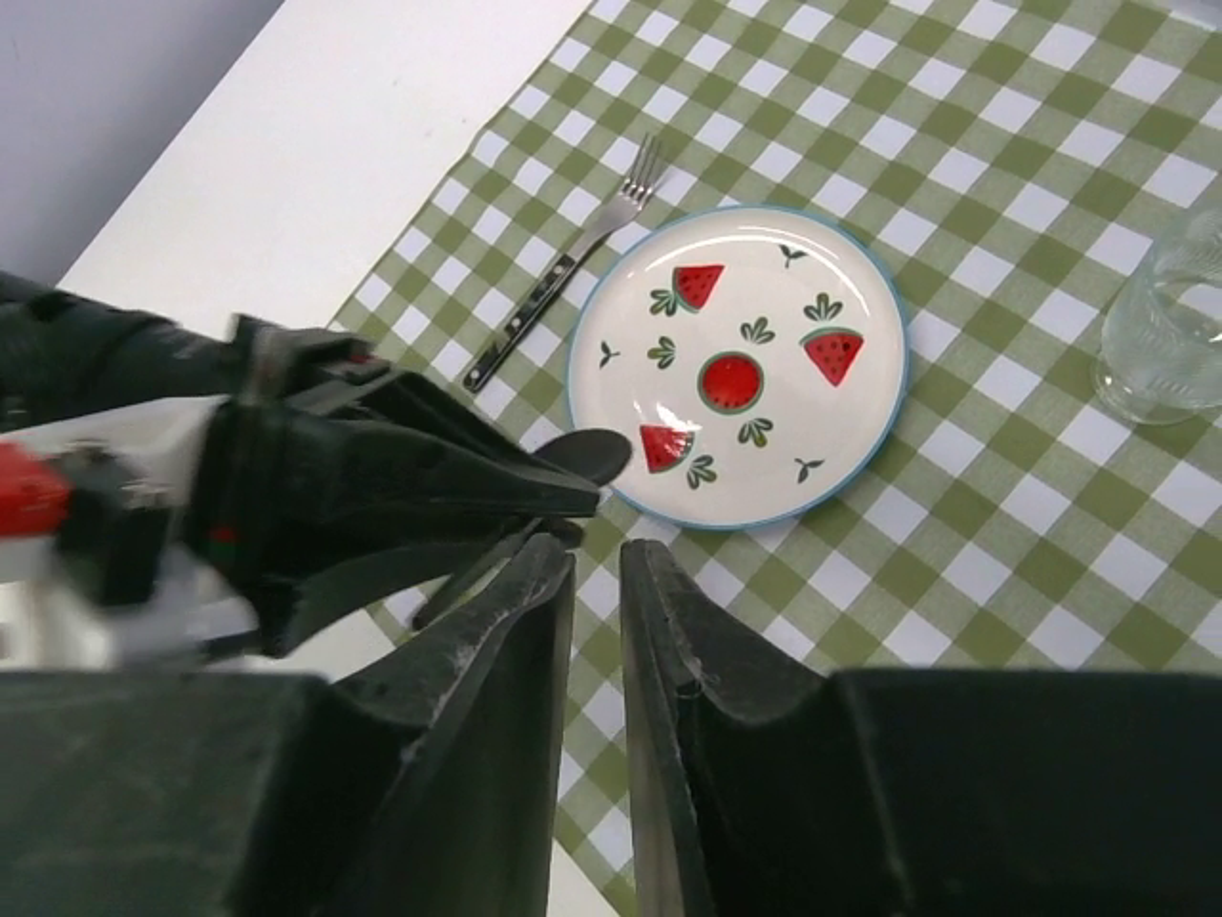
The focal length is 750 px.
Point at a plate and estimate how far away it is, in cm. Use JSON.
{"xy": [739, 344], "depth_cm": 46.1}
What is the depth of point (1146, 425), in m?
0.381
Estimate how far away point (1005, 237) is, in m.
0.429
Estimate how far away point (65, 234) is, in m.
0.743
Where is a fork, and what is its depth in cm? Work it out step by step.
Location: (638, 186)
Edges: (477, 392), (660, 152)
Size in pixels = √((660 − 477)² + (392 − 152)²) = 302 px
Actual size ≈ 21.1 cm
Distance = focal length × actual size / size in pixels = 750 × 21.1 / 302 = 52.4 cm
